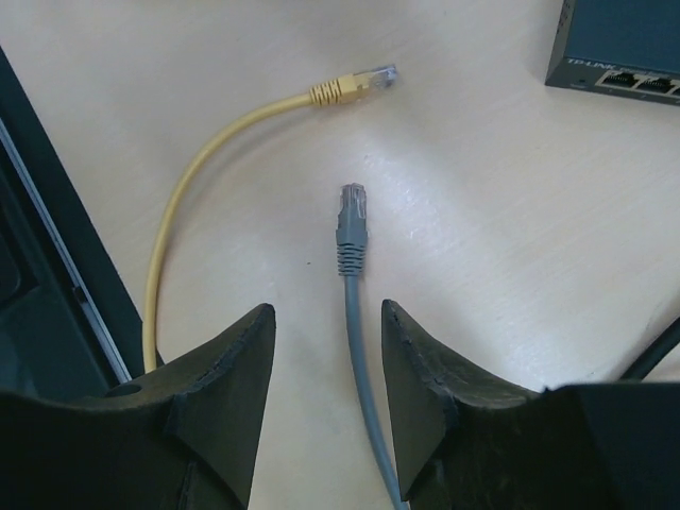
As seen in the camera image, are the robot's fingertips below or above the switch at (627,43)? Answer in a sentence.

The robot's fingertips appear below the switch at (627,43) in the camera image.

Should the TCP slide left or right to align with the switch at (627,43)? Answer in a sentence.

Relative to the end effector, the switch at (627,43) falls on the right.

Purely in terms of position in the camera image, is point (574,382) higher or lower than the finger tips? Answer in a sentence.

Point (574,382) is lower in the camera image.

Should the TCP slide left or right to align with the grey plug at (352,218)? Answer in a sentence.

Relative to the end effector, the grey plug at (352,218) falls on the right.

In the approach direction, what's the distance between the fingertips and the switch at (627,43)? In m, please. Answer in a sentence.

Moving straight along its axis, the tool tip reaches the level of the switch at (627,43) after 0.095 meters.

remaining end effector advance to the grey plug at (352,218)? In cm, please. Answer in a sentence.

Counting only the direction the gripper points, the grey plug at (352,218) is ahead of the jaw tips by 5.8 centimeters.

